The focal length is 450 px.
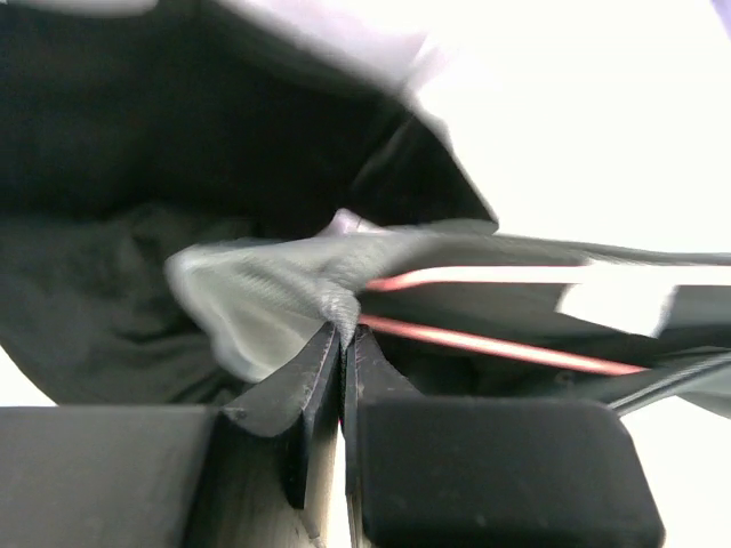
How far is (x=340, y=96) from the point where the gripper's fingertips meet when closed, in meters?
0.139

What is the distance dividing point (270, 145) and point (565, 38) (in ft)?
1.615

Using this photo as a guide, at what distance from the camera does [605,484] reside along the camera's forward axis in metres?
0.031

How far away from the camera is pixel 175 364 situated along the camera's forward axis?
408 millimetres

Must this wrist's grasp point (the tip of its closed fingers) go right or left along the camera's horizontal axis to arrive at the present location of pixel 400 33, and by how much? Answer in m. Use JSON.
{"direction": "right", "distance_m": 0.029}

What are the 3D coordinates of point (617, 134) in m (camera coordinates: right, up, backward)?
(0.320, 0.183, -0.551)

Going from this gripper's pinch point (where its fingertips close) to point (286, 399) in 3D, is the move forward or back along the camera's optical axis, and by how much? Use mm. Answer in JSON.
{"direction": "back", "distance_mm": 67}

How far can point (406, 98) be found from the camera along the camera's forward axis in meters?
0.237

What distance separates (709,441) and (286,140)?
0.539m

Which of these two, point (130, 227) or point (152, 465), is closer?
point (152, 465)

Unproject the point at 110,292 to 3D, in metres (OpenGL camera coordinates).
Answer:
(-0.234, -0.011, -0.415)

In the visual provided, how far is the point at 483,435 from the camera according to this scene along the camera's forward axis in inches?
1.31

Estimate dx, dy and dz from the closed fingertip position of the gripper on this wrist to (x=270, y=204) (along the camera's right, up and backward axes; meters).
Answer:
(-0.073, 0.083, -0.240)

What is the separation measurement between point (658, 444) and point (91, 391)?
57.8cm

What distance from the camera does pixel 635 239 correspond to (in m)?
0.522

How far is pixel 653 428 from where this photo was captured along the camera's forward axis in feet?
1.565

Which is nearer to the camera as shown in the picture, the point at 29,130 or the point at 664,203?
the point at 29,130

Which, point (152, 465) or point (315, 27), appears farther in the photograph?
point (315, 27)

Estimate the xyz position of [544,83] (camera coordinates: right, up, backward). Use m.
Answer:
(0.231, 0.248, -0.557)

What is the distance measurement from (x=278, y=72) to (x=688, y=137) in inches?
22.61

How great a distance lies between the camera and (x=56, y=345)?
16.23 inches

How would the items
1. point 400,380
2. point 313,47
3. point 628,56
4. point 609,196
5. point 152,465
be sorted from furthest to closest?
point 628,56 → point 609,196 → point 313,47 → point 400,380 → point 152,465

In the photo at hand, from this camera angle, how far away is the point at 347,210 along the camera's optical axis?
0.345 metres

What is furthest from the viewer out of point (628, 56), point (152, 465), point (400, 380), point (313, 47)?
point (628, 56)

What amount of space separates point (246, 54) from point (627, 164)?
50.8cm

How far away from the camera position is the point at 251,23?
0.655 ft

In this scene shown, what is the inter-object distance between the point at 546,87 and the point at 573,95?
0.036 m
